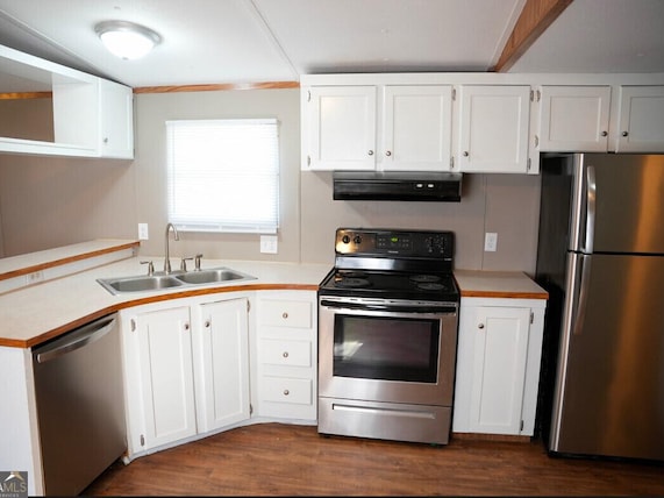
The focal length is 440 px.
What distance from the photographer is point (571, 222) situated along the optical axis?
2.28 metres

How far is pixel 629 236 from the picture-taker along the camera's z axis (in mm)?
2211

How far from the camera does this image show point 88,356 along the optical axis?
6.41 feet

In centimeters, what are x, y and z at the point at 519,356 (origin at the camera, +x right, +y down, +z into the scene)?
(104, 60, 248)

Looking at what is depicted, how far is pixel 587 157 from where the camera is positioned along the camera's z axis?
221 cm

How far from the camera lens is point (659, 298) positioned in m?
2.24

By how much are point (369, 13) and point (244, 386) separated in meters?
2.12

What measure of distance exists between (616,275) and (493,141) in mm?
962

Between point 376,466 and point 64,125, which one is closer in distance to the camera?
point 376,466

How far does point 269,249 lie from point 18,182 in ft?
6.79

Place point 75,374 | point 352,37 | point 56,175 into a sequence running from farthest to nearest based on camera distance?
point 56,175 → point 352,37 → point 75,374

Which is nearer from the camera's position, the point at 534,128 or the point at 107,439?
the point at 107,439

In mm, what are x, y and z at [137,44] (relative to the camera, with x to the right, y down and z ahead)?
(-994, -1044, 2243)

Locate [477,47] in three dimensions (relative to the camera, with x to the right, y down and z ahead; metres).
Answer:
(0.77, -1.07, 2.35)

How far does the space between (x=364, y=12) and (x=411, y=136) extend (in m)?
0.78

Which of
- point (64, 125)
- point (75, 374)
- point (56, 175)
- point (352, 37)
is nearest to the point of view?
point (75, 374)

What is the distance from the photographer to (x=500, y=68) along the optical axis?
2489 millimetres

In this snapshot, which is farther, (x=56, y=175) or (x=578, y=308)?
(x=56, y=175)

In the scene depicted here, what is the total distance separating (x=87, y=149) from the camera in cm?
272

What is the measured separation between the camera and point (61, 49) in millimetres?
2555

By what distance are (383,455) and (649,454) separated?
141 centimetres

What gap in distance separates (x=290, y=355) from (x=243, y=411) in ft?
1.46

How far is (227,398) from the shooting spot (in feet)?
8.41
